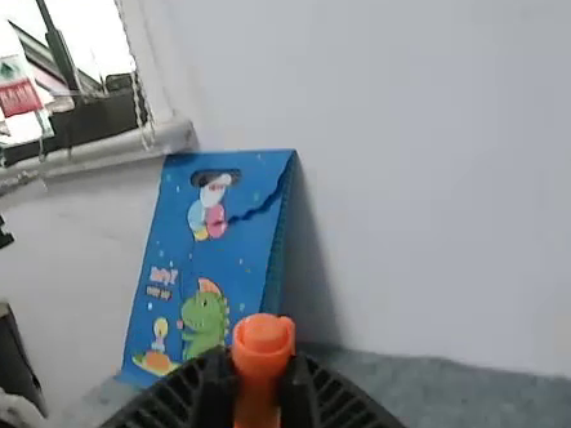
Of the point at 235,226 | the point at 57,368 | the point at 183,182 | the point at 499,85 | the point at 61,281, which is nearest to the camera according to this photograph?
the point at 499,85

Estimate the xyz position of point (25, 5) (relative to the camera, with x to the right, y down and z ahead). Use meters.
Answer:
(-0.517, -0.412, 1.203)

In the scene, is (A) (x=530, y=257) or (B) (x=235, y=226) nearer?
(A) (x=530, y=257)

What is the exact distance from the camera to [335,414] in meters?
0.108

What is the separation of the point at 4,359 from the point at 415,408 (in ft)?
3.307

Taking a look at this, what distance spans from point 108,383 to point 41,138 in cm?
40.7

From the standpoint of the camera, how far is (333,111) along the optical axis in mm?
519

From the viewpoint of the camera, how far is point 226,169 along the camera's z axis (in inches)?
23.67

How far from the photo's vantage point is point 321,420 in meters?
0.105

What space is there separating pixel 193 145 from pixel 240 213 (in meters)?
0.121

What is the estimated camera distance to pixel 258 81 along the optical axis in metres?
0.563

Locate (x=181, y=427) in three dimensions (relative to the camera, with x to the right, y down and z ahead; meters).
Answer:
(-0.018, 0.037, 0.099)

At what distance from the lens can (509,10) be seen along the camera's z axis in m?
0.404

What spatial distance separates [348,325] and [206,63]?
0.302 m

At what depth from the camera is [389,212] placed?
0.514 metres

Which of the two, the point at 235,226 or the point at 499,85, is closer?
the point at 499,85

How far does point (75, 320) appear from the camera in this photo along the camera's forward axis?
98.5cm

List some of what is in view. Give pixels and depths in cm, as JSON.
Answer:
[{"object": "pen", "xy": [262, 346], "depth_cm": 12.0}, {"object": "gift bag", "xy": [250, 206], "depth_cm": 56.2}]
